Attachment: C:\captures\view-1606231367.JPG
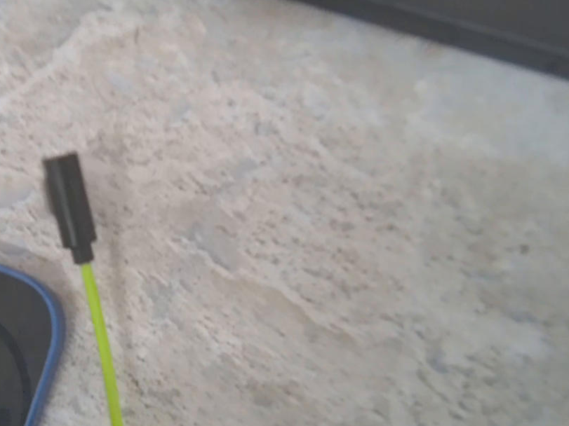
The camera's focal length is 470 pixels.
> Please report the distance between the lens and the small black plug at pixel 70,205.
8.8cm
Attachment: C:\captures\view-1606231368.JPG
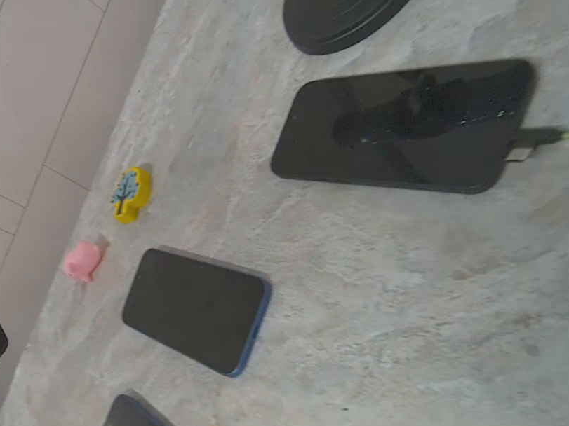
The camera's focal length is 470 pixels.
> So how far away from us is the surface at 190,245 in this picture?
41.5cm
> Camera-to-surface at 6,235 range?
54.9cm
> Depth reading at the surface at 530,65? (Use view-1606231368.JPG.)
31.0cm
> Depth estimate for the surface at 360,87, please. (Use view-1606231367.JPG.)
11.6cm
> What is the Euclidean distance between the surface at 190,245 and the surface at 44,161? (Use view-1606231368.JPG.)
30.2cm
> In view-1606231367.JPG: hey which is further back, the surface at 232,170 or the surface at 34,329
The surface at 232,170
